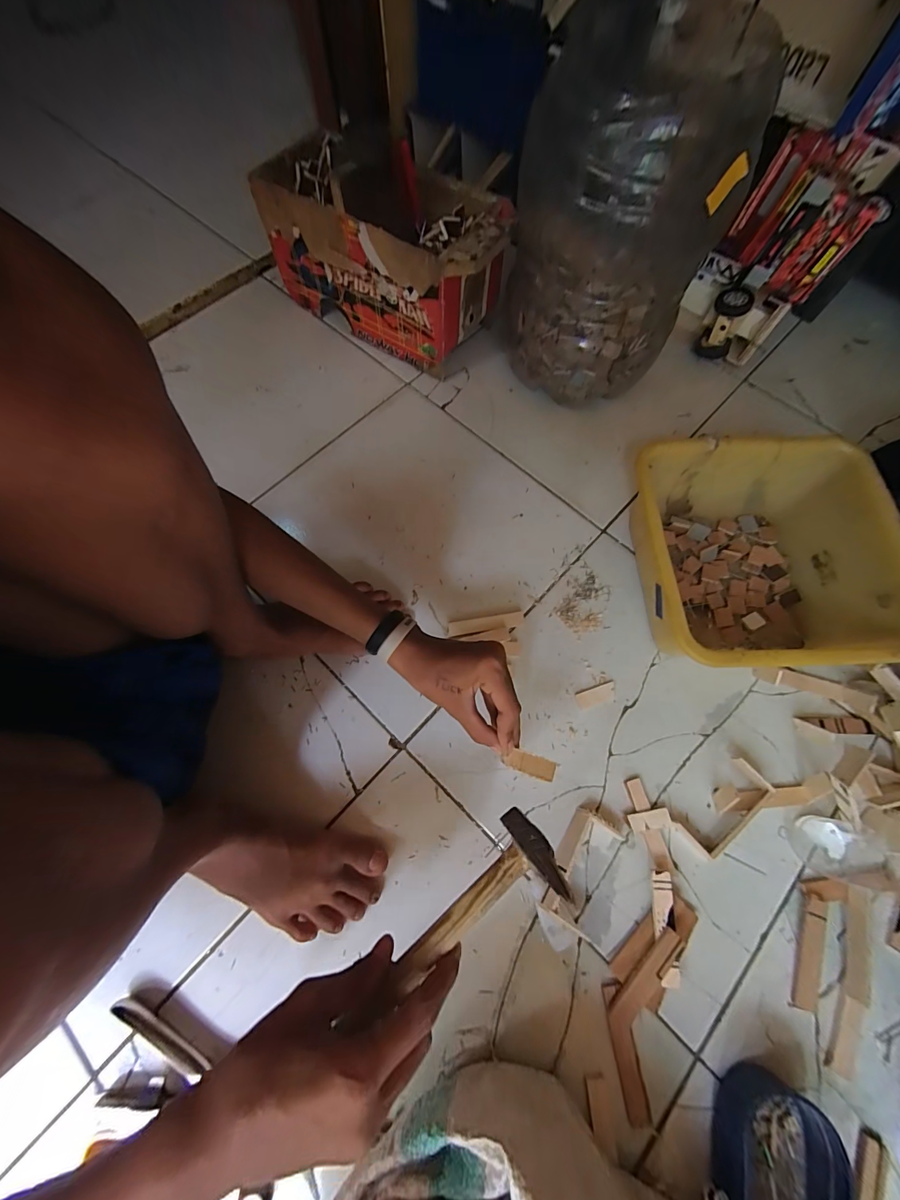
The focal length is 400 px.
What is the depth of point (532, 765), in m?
0.373
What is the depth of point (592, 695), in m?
0.493
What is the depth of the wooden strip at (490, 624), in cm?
52.7
